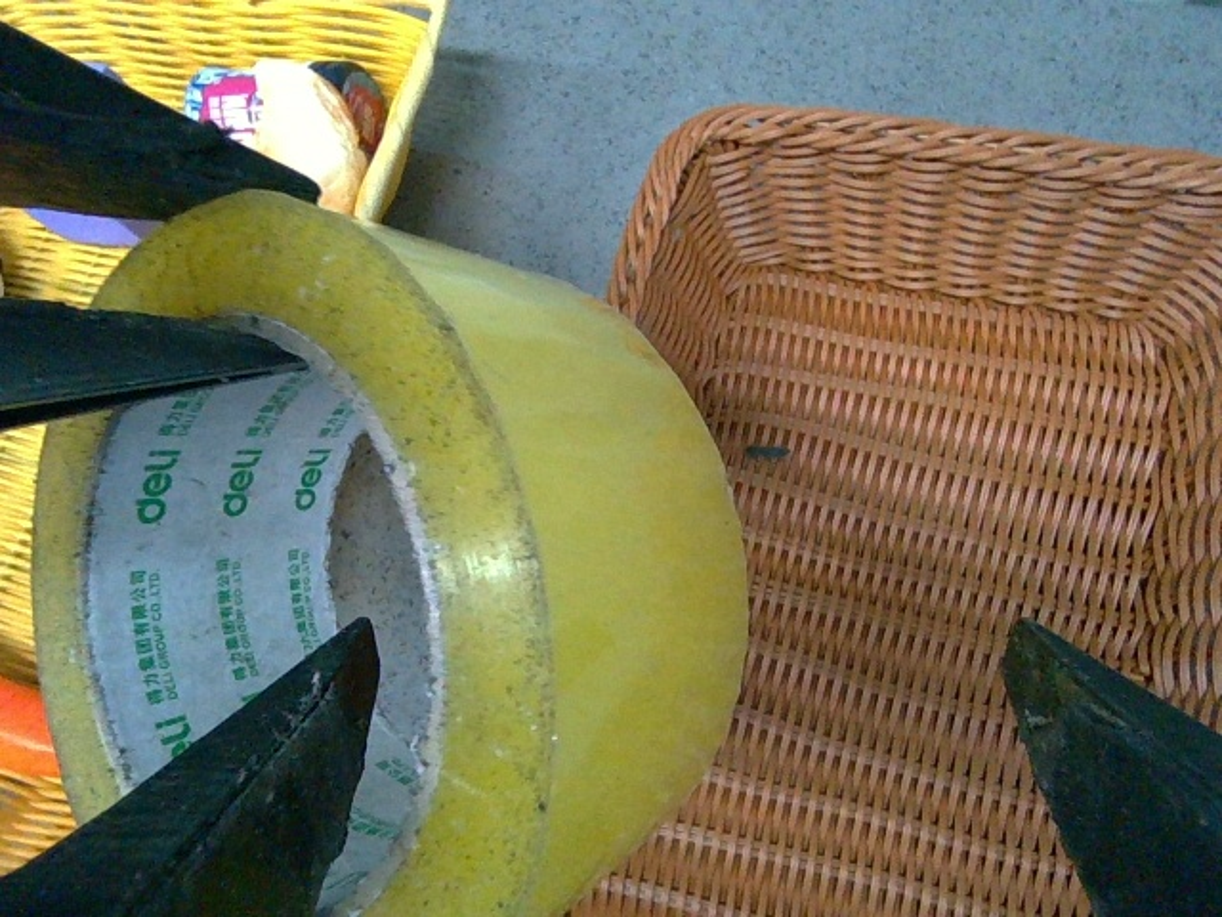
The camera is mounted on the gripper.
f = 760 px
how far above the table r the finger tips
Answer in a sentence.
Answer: The drop is 0.19 m.
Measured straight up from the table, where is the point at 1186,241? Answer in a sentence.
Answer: It's 0.05 m up.
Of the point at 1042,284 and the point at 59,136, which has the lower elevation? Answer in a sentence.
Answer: It's the point at 1042,284.
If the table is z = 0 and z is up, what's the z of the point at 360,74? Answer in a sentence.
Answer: Its height is 0.05 m.
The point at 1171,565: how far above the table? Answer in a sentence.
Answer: It's 0.02 m up.
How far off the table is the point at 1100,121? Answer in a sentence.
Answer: It's 0.00 m up.
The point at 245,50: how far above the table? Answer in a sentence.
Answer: Its height is 0.04 m.
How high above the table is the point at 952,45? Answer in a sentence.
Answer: Its height is 0.00 m.
